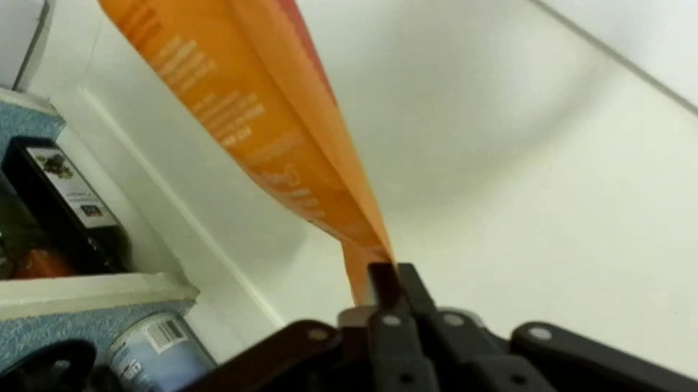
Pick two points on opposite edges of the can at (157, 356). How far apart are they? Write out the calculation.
True size: about 8.4 cm
Edges: (121, 382), (193, 332)
Size in pixels = sqrt((193 - 121)^2 + (382 - 332)^2) = 88 px
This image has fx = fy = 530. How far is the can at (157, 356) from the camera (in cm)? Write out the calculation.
Distance from the camera = focal length * true size / size in pixels = 530 * 8.4 / 88 = 50.6 cm
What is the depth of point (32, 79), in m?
0.687
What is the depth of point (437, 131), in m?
0.370
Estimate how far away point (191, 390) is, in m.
0.101
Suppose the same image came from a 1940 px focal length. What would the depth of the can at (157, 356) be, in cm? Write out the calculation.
Distance from the camera = focal length * true size / size in pixels = 1940 * 8.4 / 88 = 185.2 cm
